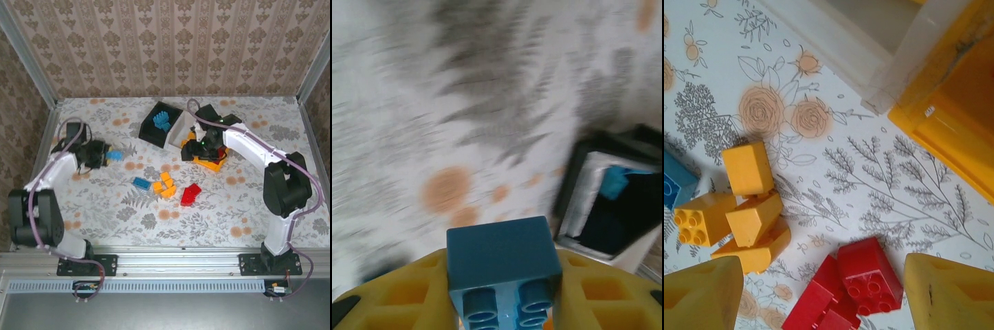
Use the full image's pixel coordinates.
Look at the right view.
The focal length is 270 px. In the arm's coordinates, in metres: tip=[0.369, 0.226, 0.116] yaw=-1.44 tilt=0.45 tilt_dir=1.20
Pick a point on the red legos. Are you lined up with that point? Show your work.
Red legos: at (855, 289)
Spot straight below the gripper: (878, 184)
Error right in the picture ≈ -0.010 m
Error up in the picture ≈ -0.071 m
Picture right, in the arm's axes = (cos(yaw), sin(yaw)) = (cos(-1.44), sin(-1.44)) = (0.130, -0.991)
Picture up, in the arm's axes = (-sin(yaw), cos(yaw)) = (0.991, 0.130)
Move = error right · picture right + error up · picture up = -0.010 · (0.130, -0.991) + (-0.071) · (0.991, 0.130) = (-0.072, 0.001) m
Target = tip + move = (0.369, 0.226) + (-0.072, 0.001) = (0.297, 0.227) m
Length of the move = √((-0.072)² + 0.001²) = 0.072 m
Lined up (within 0.02 m)? 0.072 ≥ 0.02, so no
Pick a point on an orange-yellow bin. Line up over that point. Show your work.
Orange-yellow bin: at (969, 131)
Spot straight below the gripper: (878, 184)
Error right in the picture ≈ 0.046 m
Error up in the picture ≈ 0.043 m
Picture right, in the arm's axes = (cos(yaw), sin(yaw)) = (cos(-1.44), sin(-1.44)) = (0.130, -0.991)
Picture up, in the arm's axes = (-sin(yaw), cos(yaw)) = (0.991, 0.130)
Move = error right · picture right + error up · picture up = 0.046 · (0.130, -0.991) + 0.043 · (0.991, 0.130) = (0.049, -0.040) m
Target = tip + move = (0.369, 0.226) + (0.049, -0.040) = (0.418, 0.186) m
Length of the move = √(0.049² + (-0.040)²) = 0.063 m
Lined up to begin with (within 0.02 m)? 0.063 ≥ 0.02, so no
